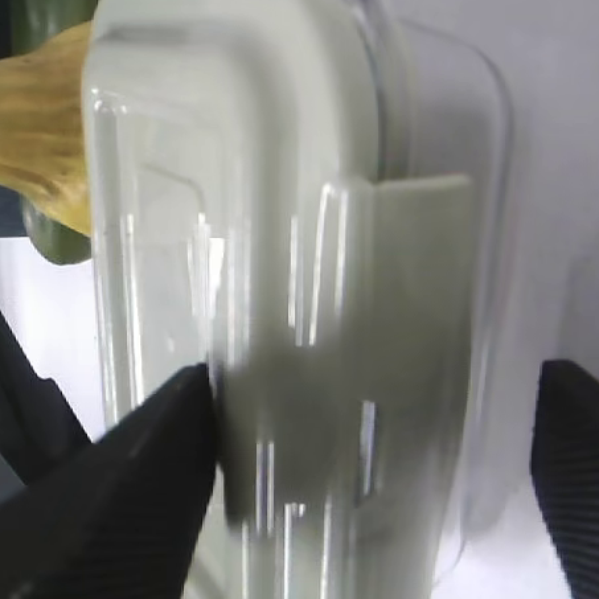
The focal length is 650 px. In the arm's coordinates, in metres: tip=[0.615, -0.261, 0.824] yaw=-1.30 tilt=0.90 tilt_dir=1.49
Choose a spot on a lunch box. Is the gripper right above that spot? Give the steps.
Lunch box: pixel (286, 308)
Spot straight below the gripper: (375, 406)
Gap right in the image: about 0.012 m, after correcting for the viewing angle (in raw pixels, the point is left of the landing spot)
Gap up in the image: about 0.025 m
Image right, in the arm's axes = (cos(yaw), sin(yaw)) = (cos(-1.30), sin(-1.30)) = (0.267, -0.964)
Image up, in the arm's axes = (-sin(yaw), cos(yaw)) = (0.964, 0.267)
Move = gap right * image right + gap up * image up = 0.012 * (0.267, -0.964) + 0.025 * (0.964, 0.267) = (0.027, -0.005) m
Goal = tip + move = (0.615, -0.261) + (0.027, -0.005) = (0.642, -0.266) m
Length of the move = sqrt(0.027^2 + (-0.005)^2) = 0.027 m
Lined up (within 0.02 m)? 0.027 >= 0.02, so no
